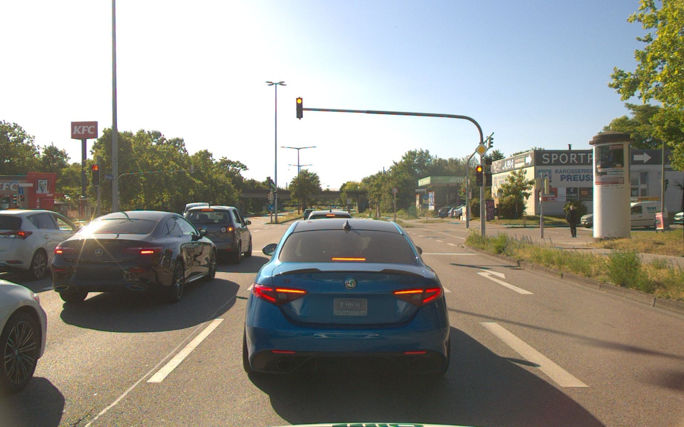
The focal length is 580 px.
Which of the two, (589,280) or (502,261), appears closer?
(589,280)

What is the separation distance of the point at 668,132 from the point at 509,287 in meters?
9.45

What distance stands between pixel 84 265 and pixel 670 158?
1586cm

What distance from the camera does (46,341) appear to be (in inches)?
202

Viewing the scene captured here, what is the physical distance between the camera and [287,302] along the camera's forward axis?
462cm

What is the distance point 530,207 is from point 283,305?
55.4 m

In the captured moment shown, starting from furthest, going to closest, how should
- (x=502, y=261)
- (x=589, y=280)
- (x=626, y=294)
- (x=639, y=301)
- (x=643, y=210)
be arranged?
(x=643, y=210) > (x=502, y=261) > (x=589, y=280) > (x=626, y=294) > (x=639, y=301)

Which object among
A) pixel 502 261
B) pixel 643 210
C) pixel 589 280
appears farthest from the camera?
pixel 643 210

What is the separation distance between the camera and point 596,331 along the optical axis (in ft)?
24.9

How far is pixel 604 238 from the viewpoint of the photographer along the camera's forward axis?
21.2 metres

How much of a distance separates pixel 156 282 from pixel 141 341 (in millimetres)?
2117

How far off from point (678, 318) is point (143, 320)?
7.83m

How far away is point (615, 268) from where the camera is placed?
11.4 m

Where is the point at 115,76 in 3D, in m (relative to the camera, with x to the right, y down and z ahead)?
(-10.25, -5.63, 25.48)

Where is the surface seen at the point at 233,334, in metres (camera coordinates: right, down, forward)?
(-1.41, 1.46, 7.09)

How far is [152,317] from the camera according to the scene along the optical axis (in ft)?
27.0

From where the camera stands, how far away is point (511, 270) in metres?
15.3

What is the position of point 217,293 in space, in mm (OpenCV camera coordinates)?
(-2366, 1451, 10469)

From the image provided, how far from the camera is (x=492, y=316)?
335 inches

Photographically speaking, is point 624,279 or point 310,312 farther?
point 624,279

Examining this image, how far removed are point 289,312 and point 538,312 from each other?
566 cm

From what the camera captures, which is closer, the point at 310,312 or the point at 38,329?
the point at 310,312

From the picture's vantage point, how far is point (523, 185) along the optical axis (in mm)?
53087
